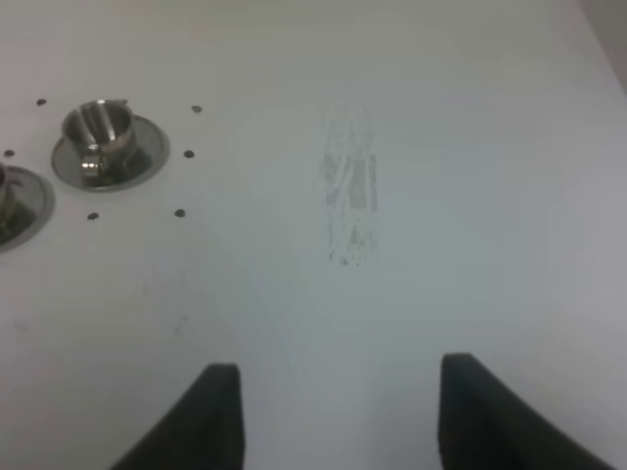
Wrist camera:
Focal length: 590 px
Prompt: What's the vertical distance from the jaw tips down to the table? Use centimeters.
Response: 22 cm.

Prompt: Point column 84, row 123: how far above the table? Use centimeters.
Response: 3 cm.

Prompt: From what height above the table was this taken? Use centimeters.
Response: 33 cm.

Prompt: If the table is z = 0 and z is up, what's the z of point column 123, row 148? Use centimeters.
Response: 2 cm.

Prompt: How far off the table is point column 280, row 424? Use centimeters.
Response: 0 cm.

